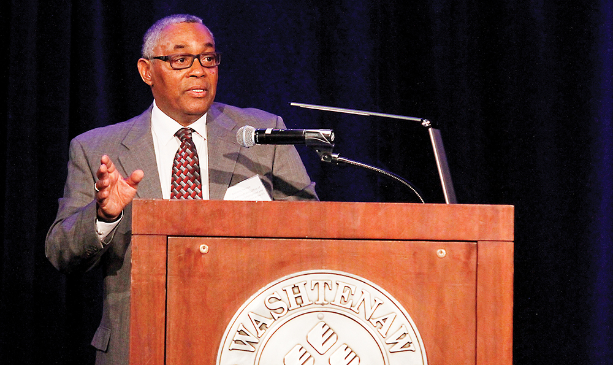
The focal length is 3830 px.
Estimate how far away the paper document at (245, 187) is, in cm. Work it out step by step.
Edge pixels: (223, 198), (271, 198)
Physical span across the line of sight: about 12.3 cm
Span in the image = 271 - 223 = 48 px
Distance = focal length * physical span / span in the image = 3830 * 12.3 / 48 = 981.4 cm
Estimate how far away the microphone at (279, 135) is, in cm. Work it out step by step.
Edge pixels: (235, 136), (334, 136)
Physical span across the line of sight: about 24.4 cm
Span in the image = 334 - 235 = 99 px
Distance = focal length * physical span / span in the image = 3830 * 24.4 / 99 = 944.0 cm
